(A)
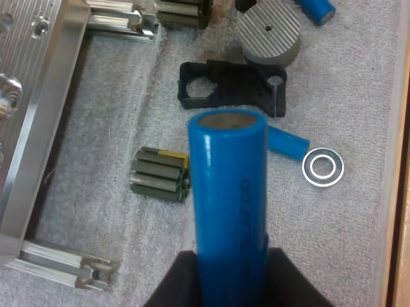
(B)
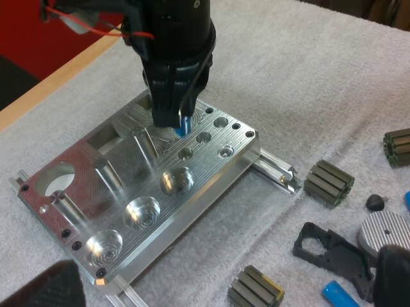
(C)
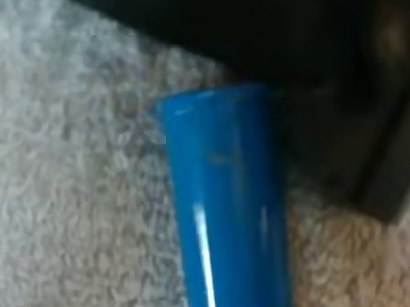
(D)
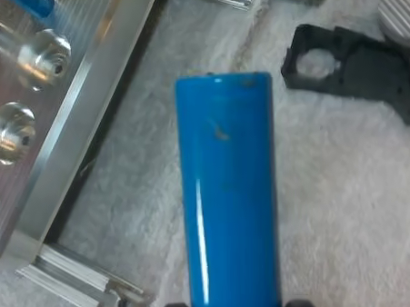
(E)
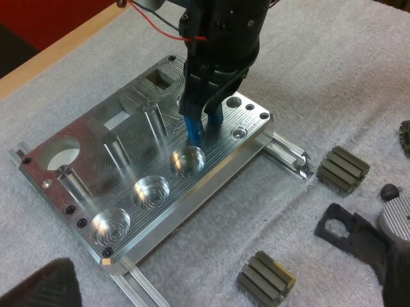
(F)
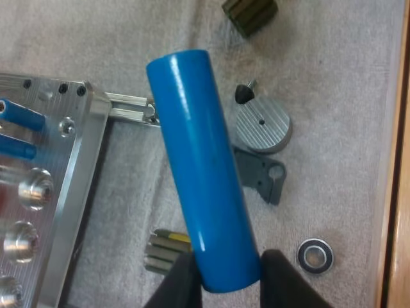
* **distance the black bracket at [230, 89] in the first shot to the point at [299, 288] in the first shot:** 258 mm.
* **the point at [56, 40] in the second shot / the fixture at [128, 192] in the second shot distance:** 703 mm.
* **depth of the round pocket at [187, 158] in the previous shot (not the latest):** 409 mm.
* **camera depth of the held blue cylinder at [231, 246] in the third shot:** 83 mm.
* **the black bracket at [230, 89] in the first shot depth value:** 315 mm.
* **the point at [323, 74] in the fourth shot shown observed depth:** 333 mm.
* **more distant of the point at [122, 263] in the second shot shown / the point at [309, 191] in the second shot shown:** The point at [309, 191] in the second shot shown.
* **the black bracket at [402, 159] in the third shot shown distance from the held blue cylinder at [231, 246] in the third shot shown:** 28 mm.
